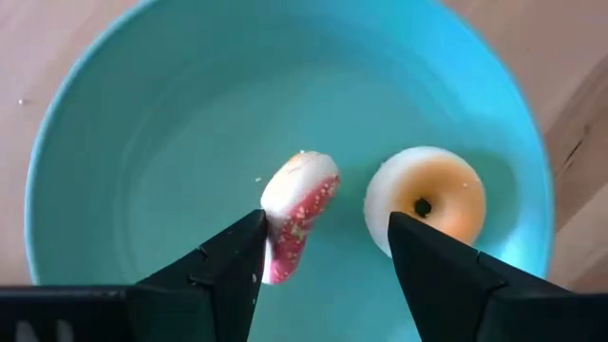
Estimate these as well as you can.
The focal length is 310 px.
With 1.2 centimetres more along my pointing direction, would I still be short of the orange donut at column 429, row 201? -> Yes.
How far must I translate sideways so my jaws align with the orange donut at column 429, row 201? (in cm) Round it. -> 4 centimetres to the right to line up with the orange donut at column 429, row 201.
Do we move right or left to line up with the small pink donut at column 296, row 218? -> Left for the small pink donut at column 296, row 218.
